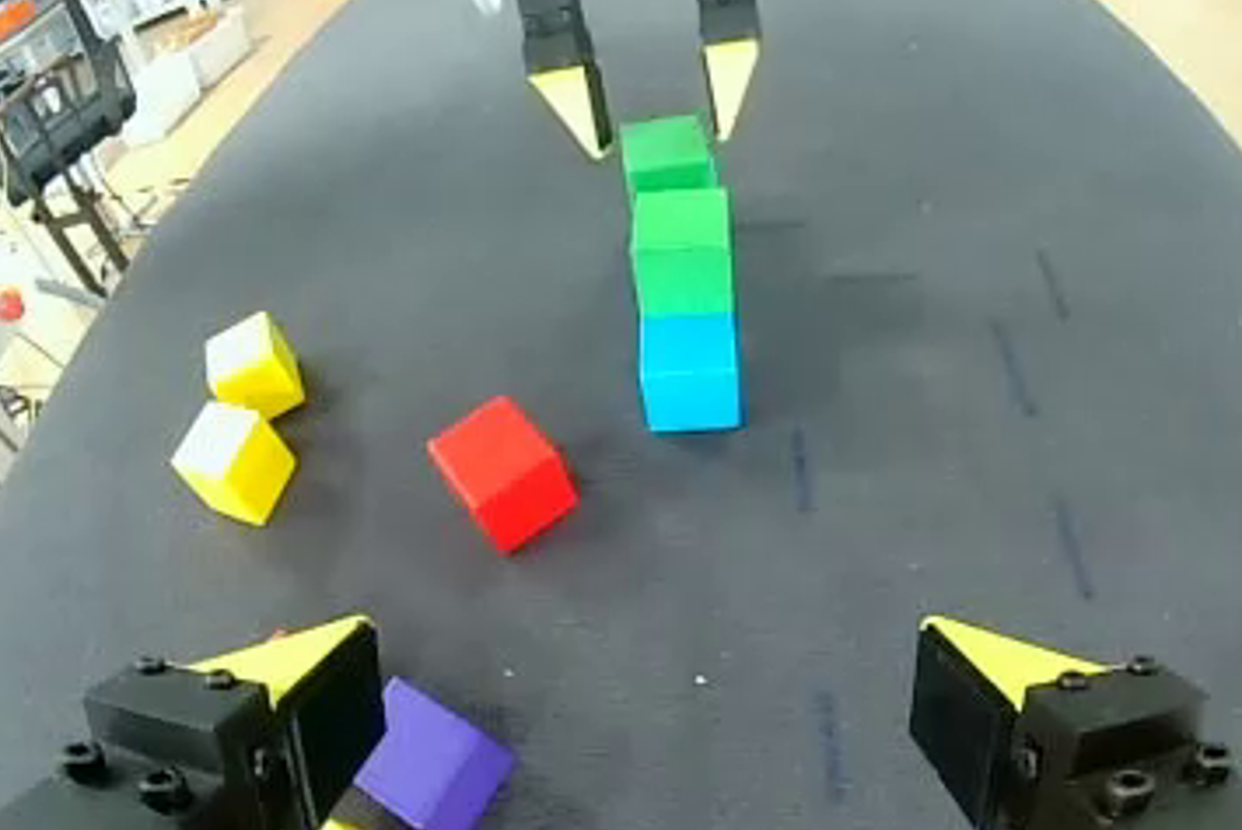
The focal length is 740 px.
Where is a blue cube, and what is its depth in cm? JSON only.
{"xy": [694, 393], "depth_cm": 23.3}
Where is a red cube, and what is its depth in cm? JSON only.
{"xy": [498, 464], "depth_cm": 21.0}
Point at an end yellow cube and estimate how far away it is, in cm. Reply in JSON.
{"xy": [250, 358], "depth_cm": 25.1}
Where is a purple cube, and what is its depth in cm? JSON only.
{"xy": [435, 772], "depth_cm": 15.0}
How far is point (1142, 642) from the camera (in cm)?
17.5
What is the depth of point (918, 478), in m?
0.224
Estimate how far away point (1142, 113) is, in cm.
35.8
